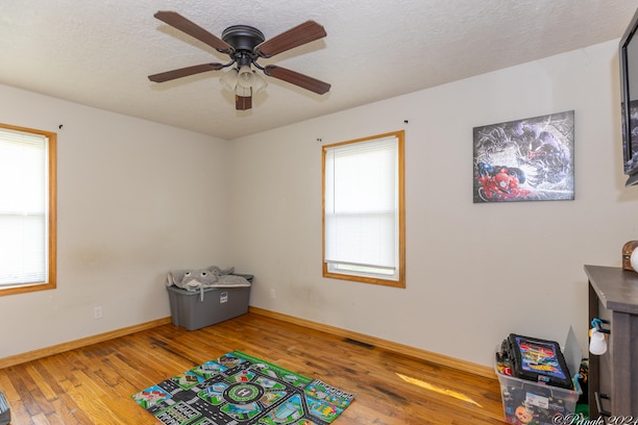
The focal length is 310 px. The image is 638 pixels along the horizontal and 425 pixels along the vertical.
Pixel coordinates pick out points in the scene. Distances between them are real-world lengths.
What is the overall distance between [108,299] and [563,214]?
4350mm

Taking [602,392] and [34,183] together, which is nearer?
[602,392]

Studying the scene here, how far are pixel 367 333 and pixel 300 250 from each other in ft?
4.05

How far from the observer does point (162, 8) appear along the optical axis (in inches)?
70.1

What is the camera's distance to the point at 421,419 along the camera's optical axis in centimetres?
201

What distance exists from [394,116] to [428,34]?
1072mm

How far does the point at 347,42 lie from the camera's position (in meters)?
2.12

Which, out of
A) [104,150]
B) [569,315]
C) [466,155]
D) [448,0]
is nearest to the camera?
[448,0]

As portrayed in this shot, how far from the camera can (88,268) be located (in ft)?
10.7

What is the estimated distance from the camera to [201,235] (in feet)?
14.2

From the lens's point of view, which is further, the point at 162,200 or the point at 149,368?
the point at 162,200

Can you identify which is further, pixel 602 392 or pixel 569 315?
pixel 569 315

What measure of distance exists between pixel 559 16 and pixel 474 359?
99.0 inches

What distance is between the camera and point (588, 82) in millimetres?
2180

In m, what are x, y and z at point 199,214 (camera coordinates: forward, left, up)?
(4.31, 1.65, -0.02)

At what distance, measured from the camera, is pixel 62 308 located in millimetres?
3086

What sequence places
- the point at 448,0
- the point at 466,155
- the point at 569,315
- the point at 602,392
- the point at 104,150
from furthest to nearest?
the point at 104,150, the point at 466,155, the point at 569,315, the point at 448,0, the point at 602,392

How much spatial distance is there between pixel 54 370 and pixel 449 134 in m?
3.98

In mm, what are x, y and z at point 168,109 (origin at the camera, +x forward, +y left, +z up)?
(3405, 1643, 1120)

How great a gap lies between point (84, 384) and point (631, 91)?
3912mm

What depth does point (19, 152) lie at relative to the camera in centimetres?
293

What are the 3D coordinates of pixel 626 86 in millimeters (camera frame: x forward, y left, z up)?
(1488, -1464, 599)

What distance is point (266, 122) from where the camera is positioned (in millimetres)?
3856
